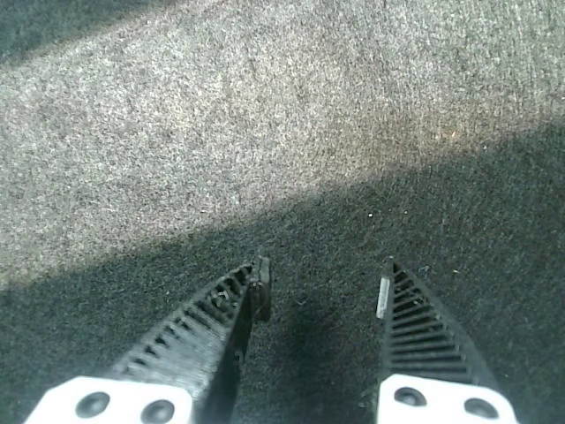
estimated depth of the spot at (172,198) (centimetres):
16
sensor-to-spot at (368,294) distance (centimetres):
15
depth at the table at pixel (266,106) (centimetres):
16
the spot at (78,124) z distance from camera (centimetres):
17
